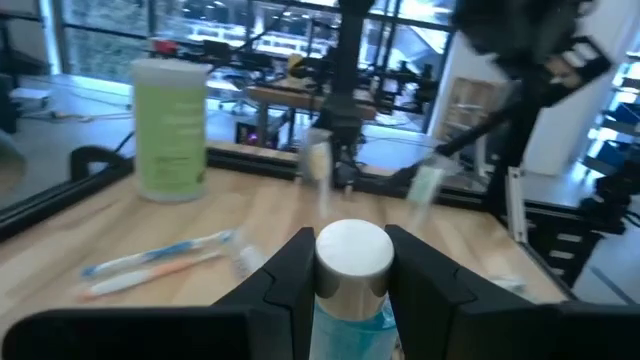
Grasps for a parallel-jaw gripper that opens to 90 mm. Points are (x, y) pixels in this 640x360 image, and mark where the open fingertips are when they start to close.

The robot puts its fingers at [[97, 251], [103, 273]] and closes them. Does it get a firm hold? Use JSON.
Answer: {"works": false, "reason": "off_balance"}

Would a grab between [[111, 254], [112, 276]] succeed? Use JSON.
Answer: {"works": false, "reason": "off_balance"}

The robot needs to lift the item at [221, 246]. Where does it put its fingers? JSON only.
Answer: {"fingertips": [[178, 241], [187, 260]]}

